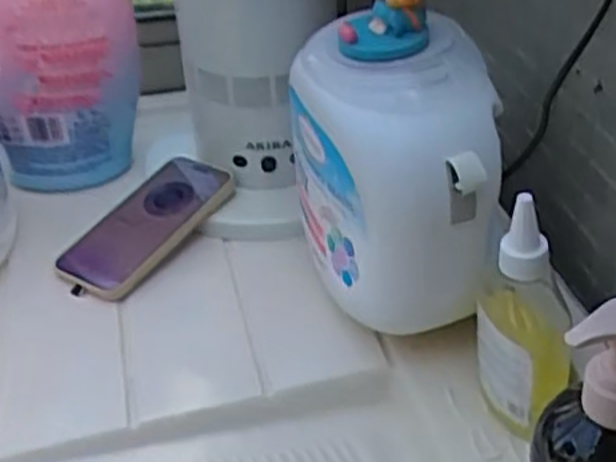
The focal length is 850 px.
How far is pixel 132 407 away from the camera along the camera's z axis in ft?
2.008

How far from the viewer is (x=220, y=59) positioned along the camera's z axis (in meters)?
0.754

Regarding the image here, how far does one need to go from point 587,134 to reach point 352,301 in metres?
0.214

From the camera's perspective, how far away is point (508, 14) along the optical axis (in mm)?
644

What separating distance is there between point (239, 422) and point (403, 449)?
116 mm

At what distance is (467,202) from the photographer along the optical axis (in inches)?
21.06

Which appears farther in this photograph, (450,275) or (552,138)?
(552,138)

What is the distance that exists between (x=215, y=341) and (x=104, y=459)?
0.112m

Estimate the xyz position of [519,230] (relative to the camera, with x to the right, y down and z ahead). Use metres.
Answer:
(0.127, 0.000, 0.501)

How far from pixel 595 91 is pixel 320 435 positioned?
31.2cm

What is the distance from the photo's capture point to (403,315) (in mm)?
620

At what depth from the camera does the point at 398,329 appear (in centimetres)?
62.9

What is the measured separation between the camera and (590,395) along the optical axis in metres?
0.394

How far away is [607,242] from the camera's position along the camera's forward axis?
581 millimetres

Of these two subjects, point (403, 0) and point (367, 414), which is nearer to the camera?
point (403, 0)

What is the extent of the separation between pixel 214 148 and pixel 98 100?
0.106 metres

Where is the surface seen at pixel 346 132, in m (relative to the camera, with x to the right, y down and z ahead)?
(0.024, -0.062, 0.536)

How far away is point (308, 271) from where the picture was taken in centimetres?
72.7

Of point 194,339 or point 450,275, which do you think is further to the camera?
point 194,339

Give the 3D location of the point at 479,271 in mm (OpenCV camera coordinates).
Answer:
(118, 28, 579)

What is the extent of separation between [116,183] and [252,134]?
155mm
